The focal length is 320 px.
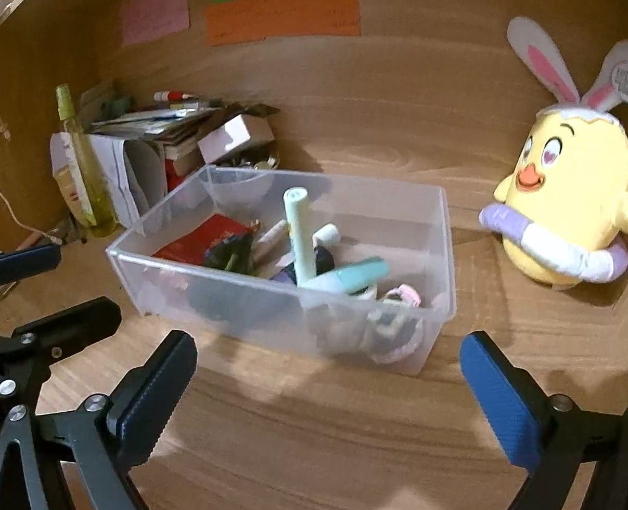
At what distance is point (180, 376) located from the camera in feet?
0.313

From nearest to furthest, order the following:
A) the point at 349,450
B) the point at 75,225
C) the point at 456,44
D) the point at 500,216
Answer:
1. the point at 349,450
2. the point at 500,216
3. the point at 456,44
4. the point at 75,225

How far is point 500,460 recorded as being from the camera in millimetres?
151

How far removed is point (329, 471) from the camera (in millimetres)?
164

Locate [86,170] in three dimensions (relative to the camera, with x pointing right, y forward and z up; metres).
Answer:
(-0.299, 0.333, 0.108)

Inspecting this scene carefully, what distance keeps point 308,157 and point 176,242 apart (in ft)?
0.704

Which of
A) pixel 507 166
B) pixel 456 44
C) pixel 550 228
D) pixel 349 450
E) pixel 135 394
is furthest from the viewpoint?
pixel 507 166

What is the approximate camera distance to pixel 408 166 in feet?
1.253

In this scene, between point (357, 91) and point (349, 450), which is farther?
point (357, 91)

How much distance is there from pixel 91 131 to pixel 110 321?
15.04 inches

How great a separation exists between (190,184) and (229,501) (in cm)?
29.1

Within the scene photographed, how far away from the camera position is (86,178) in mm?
336

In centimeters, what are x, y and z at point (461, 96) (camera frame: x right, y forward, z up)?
(16.8, 30.7, 18.1)

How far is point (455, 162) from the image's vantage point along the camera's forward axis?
35.8cm

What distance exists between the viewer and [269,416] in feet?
0.648

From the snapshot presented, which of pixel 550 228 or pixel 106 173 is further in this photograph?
pixel 106 173

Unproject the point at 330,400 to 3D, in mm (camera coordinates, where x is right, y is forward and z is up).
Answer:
(10, 205, -101)

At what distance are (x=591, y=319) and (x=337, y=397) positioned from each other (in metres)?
0.259

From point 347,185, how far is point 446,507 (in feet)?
0.923

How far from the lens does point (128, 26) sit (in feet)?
1.180

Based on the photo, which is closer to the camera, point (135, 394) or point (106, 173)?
point (135, 394)

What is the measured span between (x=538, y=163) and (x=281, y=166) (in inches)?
12.90

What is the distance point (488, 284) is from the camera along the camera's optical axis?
28.0 cm
